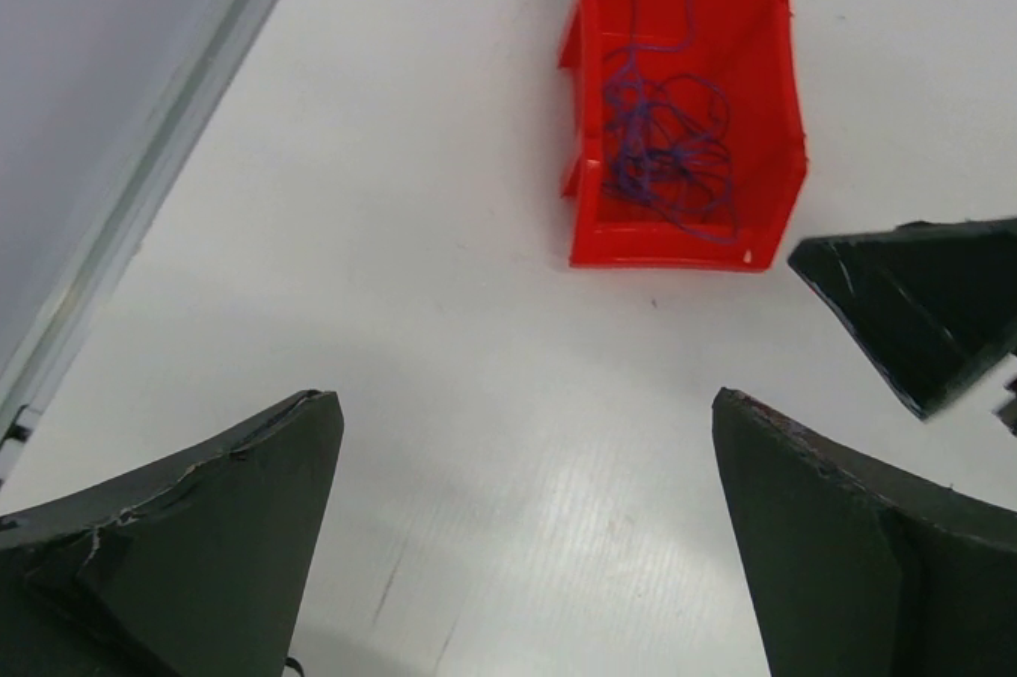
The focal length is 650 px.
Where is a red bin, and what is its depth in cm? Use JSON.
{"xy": [735, 53], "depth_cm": 40.1}
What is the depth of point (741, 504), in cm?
13.0
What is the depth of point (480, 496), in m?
0.37
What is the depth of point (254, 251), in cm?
37.8
